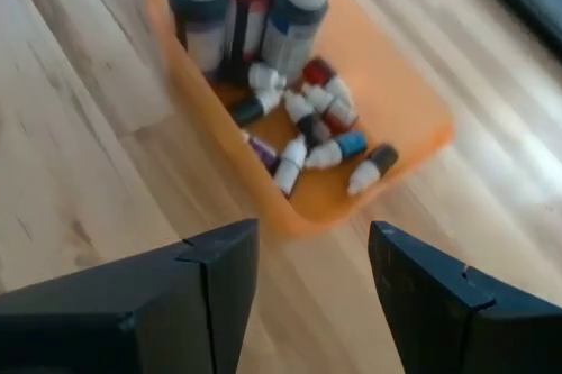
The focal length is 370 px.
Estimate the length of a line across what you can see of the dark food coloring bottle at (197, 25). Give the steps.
Real size ~ 2.9 cm
Opposite edges: (175, 25), (224, 25)
Apparent size = 224 - 175 = 49 px
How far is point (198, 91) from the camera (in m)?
0.24
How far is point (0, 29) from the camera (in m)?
0.26
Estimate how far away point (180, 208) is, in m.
0.24
